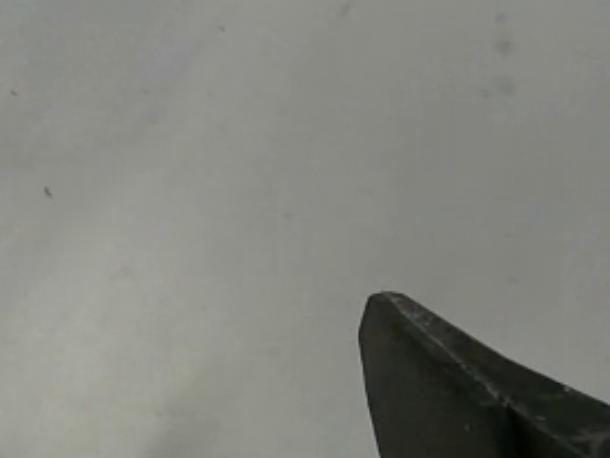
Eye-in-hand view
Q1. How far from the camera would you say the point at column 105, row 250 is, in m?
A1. About 0.24 m.

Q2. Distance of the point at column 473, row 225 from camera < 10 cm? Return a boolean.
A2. False

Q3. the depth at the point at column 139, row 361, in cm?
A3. About 23 cm.

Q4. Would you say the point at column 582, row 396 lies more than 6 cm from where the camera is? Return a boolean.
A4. True

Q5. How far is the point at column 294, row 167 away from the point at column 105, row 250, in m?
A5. About 0.06 m.

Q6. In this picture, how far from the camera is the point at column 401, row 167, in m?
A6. About 0.27 m.

